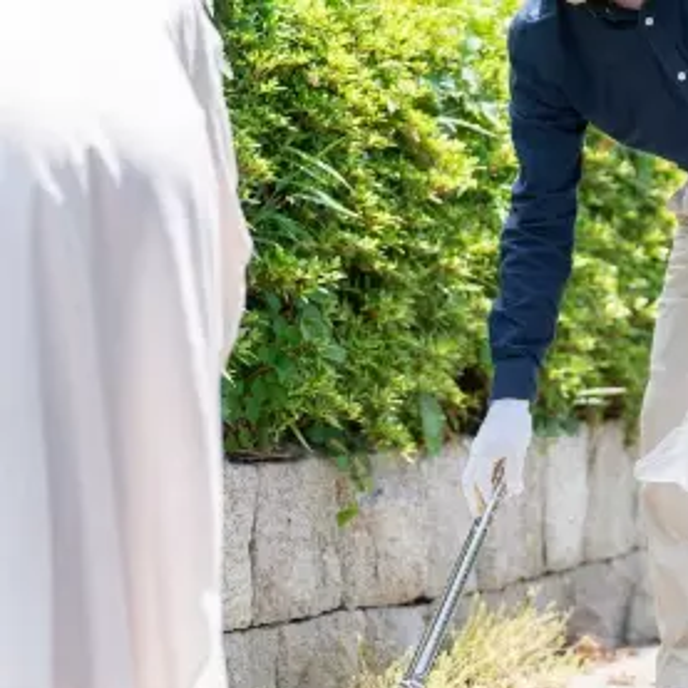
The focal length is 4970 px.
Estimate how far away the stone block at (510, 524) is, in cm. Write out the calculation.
Edges: (530, 453), (532, 576)
Physical span ≈ 30.2 cm
Span in pixels = sqrt((532 - 530)^2 + (576 - 453)^2) = 123 px
Distance from the camera = focal length * physical span / span in pixels = 4970 * 30.2 / 123 = 1220.3 cm
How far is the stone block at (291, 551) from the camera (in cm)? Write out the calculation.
Edges: (291, 463), (295, 619)
Physical span ≈ 33.0 cm
Span in pixels = sqrt((295 - 291)^2 + (619 - 463)^2) = 156 px
Distance from the camera = focal length * physical span / span in pixels = 4970 * 33.0 / 156 = 1051.3 cm
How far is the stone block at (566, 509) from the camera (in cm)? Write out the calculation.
Edges: (566, 435), (566, 568)
Physical span ≈ 33.6 cm
Span in pixels = 568 - 435 = 133 px
Distance from the camera = focal length * physical span / span in pixels = 4970 * 33.6 / 133 = 1255.6 cm
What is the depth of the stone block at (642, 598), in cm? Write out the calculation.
Edges: (640, 550), (640, 645)
Physical span ≈ 25.5 cm
Span in pixels = 645 - 550 = 95 px
Distance from the camera = focal length * physical span / span in pixels = 4970 * 25.5 / 95 = 1334.1 cm
